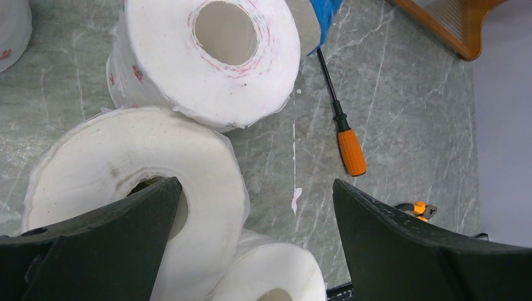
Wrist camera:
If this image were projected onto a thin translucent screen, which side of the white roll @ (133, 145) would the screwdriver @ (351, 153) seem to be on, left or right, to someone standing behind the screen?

left

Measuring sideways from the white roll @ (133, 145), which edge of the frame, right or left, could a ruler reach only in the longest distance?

right

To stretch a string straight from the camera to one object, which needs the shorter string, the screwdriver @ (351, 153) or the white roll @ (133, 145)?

the white roll

